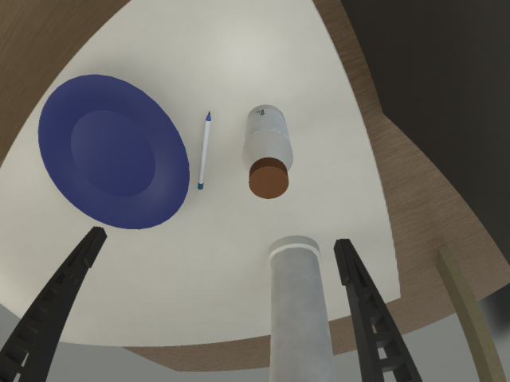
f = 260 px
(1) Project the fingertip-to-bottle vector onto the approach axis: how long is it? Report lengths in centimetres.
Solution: 10.7 centimetres.
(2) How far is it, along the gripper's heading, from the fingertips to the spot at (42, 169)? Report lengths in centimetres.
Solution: 20.2 centimetres.
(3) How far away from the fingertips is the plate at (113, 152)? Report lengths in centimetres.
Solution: 27.3 centimetres.
